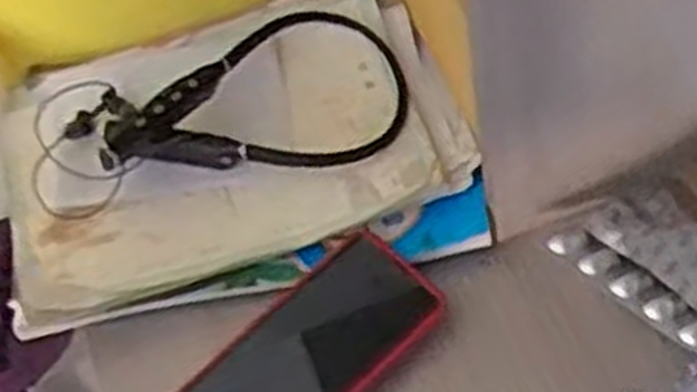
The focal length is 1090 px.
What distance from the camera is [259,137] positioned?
27.46 inches

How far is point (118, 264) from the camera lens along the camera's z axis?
25.96 inches

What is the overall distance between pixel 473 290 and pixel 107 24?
0.955 ft

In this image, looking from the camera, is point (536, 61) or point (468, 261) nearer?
point (536, 61)

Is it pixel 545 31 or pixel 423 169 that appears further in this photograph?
pixel 423 169

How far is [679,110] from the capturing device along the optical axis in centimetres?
60.8

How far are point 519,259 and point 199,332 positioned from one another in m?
0.198

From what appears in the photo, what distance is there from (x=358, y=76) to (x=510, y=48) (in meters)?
0.183

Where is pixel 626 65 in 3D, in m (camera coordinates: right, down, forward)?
(0.148, -0.070, 0.572)

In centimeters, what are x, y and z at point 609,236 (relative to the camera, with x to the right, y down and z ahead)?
(15.2, 2.3, 62.4)

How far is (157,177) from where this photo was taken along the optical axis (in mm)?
686

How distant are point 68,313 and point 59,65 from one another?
0.596 feet

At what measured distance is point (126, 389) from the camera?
0.657 m

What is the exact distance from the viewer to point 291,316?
0.645m

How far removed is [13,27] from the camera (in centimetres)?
72.7

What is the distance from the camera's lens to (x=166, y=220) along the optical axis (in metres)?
0.673

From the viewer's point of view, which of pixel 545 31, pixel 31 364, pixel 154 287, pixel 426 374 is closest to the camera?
pixel 545 31

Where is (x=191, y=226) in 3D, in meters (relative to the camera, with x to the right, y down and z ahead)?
(-0.092, 0.019, 0.666)

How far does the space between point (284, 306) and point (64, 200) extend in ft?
0.500

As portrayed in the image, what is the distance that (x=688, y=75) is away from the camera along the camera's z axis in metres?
0.587

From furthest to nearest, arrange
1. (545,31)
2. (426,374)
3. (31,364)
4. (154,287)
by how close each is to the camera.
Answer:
(31,364) > (154,287) > (426,374) > (545,31)

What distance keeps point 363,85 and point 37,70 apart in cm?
21.6
